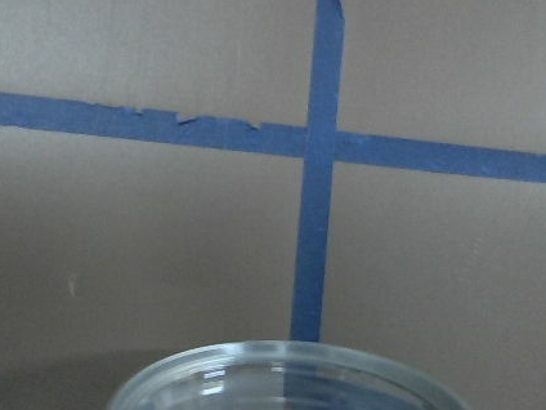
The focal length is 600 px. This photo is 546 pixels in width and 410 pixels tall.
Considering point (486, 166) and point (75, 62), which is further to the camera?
point (486, 166)

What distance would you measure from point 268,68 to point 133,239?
6.7 centimetres

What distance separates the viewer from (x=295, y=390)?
185 mm

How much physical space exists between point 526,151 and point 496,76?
27 millimetres

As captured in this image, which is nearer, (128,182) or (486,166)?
(128,182)

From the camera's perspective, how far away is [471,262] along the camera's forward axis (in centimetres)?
20.3

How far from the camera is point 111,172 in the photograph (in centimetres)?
17.8

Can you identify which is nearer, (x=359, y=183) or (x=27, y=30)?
(x=27, y=30)

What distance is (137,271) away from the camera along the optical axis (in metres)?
0.179

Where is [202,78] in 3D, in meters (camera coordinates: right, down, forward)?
(-0.022, -0.039, 0.184)

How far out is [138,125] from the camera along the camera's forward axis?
0.179 meters

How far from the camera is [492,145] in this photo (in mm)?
204

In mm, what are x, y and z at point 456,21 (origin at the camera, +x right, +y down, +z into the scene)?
(60, -60, 201)

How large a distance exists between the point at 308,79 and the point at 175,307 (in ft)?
0.271

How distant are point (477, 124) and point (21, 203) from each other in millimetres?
147

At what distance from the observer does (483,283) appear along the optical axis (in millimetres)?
203

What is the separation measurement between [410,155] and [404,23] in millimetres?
42

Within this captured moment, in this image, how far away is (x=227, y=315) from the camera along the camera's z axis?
18.5 centimetres

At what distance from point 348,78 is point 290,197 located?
0.140 feet

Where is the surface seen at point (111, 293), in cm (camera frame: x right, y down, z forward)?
(-4.9, 2.7, 17.7)

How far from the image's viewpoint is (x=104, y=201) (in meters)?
0.177
